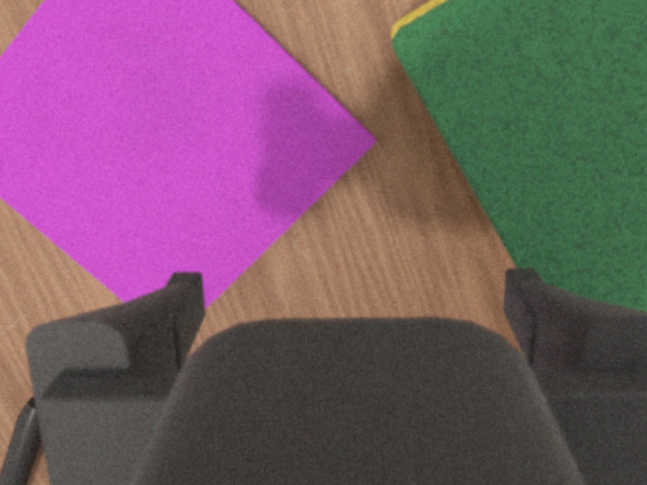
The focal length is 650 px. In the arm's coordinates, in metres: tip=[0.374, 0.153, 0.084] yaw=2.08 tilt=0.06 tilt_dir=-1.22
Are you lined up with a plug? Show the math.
Plug: at (19, 458)
Spot straight below the gripper: (361, 221)
Gap right in the picture ≈ -0.112 m
Gap up in the picture ≈ -0.080 m
Picture right, in the arm's axes = (cos(yaw), sin(yaw)) = (cos(2.08), sin(2.08)) = (-0.487, 0.873)
Picture up, in the arm's axes = (-sin(yaw), cos(yaw)) = (-0.873, -0.487)
Move = gap right * picture right + gap up * picture up = -0.112 * (-0.487, 0.873) + (-0.080) * (-0.873, -0.487) = (0.124, -0.059) m
New position = tip + move = (0.374, 0.153) + (0.124, -0.059) = (0.498, 0.094) m
Distance to move = sqrt(0.124^2 + (-0.059)^2) = 0.137 m
Lined up (within 0.02 m)? 0.137 >= 0.02, so no
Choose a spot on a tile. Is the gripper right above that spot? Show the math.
Tile: at (151, 120)
Spot straight below the gripper: (361, 221)
Gap right in the picture ≈ -0.059 m
Gap up in the picture ≈ 0.031 m
Picture right, in the arm's axes = (cos(yaw), sin(yaw)) = (cos(2.08), sin(2.08)) = (-0.487, 0.873)
Picture up, in the arm's axes = (-sin(yaw), cos(yaw)) = (-0.873, -0.487)
Move = gap right * picture right + gap up * picture up = -0.059 * (-0.487, 0.873) + 0.031 * (-0.873, -0.487) = (0.002, -0.067) m
New position = tip + move = (0.374, 0.153) + (0.002, -0.067) = (0.376, 0.086) m
Distance to move = sqrt(0.002^2 + (-0.067)^2) = 0.067 m
Lined up (within 0.02 m)? 0.067 >= 0.02, so no
